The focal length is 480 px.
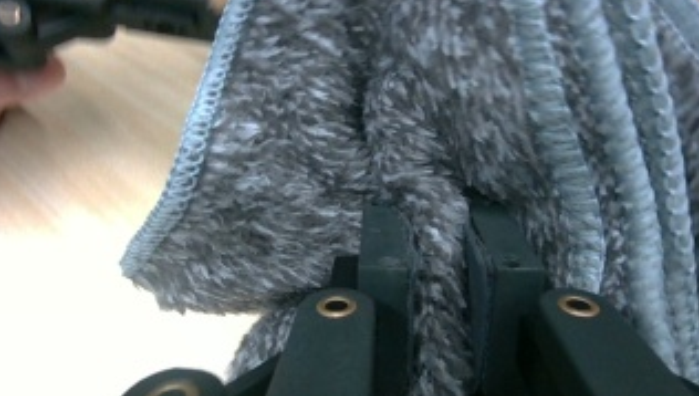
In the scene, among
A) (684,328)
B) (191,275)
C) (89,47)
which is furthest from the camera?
(89,47)

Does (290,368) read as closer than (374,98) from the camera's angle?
Yes

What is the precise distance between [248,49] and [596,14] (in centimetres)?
6.6

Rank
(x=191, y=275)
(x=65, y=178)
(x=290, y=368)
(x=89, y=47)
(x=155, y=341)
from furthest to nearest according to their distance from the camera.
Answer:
(x=89, y=47) > (x=65, y=178) > (x=155, y=341) > (x=191, y=275) > (x=290, y=368)

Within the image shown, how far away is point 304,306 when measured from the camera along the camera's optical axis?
73 millimetres

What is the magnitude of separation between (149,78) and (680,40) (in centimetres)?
20.4

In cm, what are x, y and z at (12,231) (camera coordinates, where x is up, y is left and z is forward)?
(-1.3, 12.9, 19.4)

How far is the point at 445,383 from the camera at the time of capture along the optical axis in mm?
85

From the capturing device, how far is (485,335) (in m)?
0.079

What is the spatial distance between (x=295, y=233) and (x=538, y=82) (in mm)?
64

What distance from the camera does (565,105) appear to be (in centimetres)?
10.5

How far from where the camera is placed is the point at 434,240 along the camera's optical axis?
9.2 centimetres

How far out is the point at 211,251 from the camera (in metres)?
0.113

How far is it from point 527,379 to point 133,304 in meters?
0.145

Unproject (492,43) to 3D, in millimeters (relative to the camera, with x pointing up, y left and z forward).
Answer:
(36, -33, 109)

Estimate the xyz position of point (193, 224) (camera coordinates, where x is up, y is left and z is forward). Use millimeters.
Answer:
(-6, 34, 109)

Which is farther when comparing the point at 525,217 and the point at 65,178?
the point at 65,178

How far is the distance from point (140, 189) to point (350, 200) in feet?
0.394

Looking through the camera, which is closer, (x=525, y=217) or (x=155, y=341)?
(x=525, y=217)

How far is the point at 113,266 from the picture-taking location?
18.3 cm

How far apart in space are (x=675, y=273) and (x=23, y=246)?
8.35 inches

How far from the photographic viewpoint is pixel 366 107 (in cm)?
10.9

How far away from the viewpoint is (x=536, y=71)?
10.5cm
